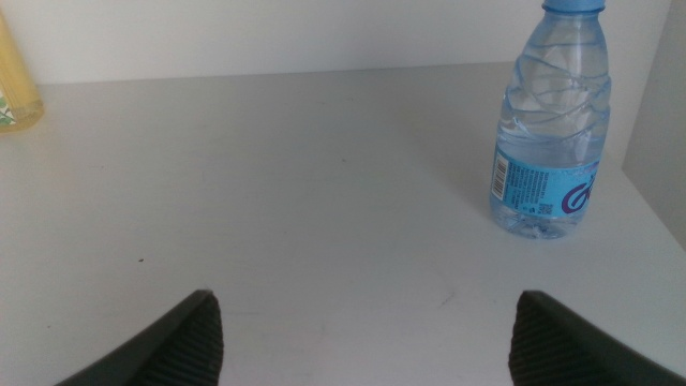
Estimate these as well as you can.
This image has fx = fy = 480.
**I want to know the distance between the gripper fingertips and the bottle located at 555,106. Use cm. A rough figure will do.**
22

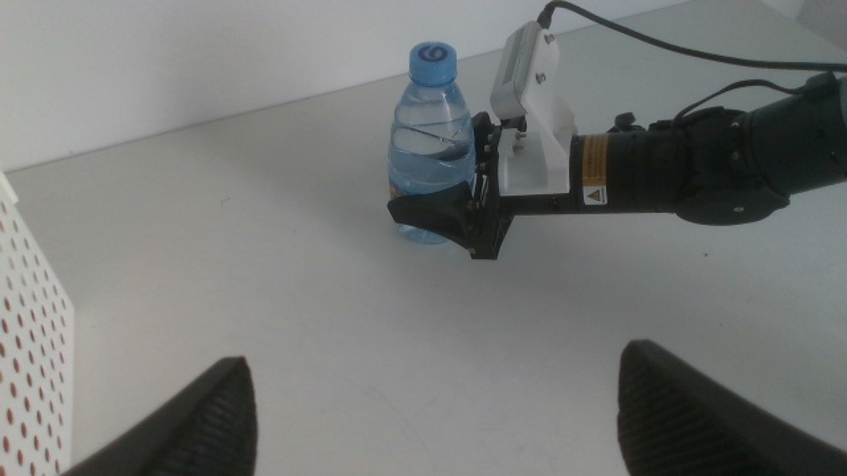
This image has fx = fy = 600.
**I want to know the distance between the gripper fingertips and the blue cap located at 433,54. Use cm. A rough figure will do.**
30

